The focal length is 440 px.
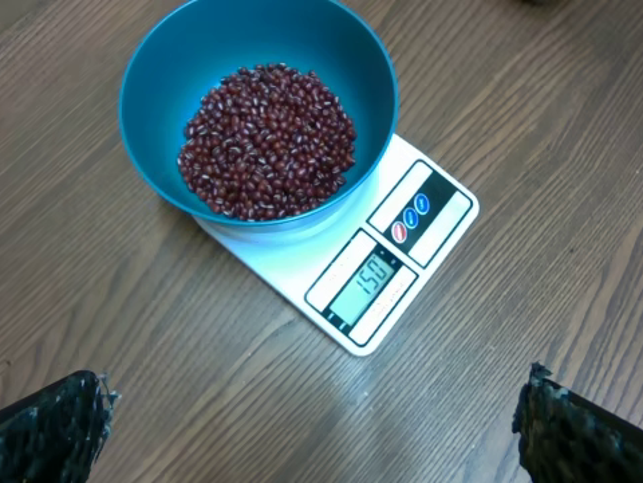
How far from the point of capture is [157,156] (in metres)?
0.281

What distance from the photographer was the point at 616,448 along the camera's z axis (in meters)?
0.067

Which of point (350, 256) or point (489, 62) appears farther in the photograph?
point (489, 62)

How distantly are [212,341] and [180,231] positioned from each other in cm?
9.0

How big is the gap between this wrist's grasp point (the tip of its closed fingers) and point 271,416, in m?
0.226

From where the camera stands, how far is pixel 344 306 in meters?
0.306

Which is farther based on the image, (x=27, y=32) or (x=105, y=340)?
(x=27, y=32)

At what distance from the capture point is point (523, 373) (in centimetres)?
31.1

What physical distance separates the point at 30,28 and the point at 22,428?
1.504 ft

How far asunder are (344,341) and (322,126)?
0.496 feet

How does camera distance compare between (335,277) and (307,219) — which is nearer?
(307,219)

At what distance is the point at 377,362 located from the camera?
31.2 cm

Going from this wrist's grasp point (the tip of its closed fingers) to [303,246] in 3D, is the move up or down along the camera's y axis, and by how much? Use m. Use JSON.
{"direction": "up", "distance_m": 0.031}

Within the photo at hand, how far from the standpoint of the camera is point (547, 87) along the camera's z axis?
0.380 m

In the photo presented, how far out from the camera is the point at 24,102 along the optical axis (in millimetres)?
376

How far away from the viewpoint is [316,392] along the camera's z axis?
306 mm

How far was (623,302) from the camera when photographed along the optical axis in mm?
326

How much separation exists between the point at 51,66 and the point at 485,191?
1.296ft

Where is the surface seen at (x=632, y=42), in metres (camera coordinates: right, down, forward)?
(0.283, -0.181, 0.395)

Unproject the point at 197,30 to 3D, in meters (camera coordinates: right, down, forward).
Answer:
(-0.083, -0.142, 0.291)

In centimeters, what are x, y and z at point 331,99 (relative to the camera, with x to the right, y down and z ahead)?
(0.7, -10.3, 31.8)

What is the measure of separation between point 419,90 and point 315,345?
0.768 feet

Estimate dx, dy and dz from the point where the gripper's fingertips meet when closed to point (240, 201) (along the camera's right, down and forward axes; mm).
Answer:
(-53, -61, 199)

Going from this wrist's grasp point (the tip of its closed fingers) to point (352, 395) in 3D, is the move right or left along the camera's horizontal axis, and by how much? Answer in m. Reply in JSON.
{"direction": "right", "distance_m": 0.024}

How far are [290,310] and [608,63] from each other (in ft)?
1.169

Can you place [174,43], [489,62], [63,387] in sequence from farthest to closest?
[489,62]
[174,43]
[63,387]

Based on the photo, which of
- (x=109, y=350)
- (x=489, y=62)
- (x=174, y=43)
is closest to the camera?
(x=174, y=43)
